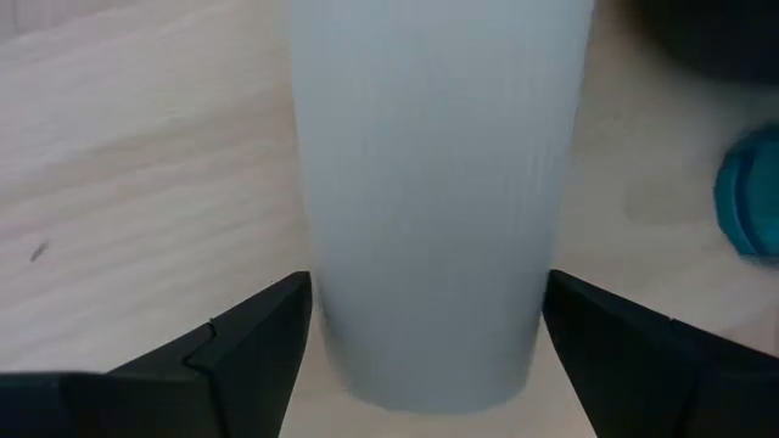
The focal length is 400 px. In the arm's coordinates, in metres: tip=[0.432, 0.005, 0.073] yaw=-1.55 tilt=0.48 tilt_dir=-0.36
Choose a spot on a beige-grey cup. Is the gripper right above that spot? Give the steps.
Beige-grey cup: at (426, 183)
Where the gripper would land: (429, 291)
Offset right in the image ≈ -0.008 m
Offset up in the image ≈ 0.024 m
Image right, in the arm's axes = (cos(yaw), sin(yaw)) = (cos(-1.55), sin(-1.55)) = (0.021, -1.000)
Image up, in the arm's axes = (-sin(yaw), cos(yaw)) = (1.000, 0.021)
Move = offset right × image right + offset up × image up = -0.008 × (0.021, -1.000) + 0.024 × (1.000, 0.021) = (0.024, 0.009) m
Target = tip + move = (0.432, 0.005) + (0.024, 0.009) = (0.456, 0.014) m
Length of the move = √(0.024² + 0.009²) = 0.026 m
Lined up (within 0.02 m)? 0.026 ≥ 0.02, so no
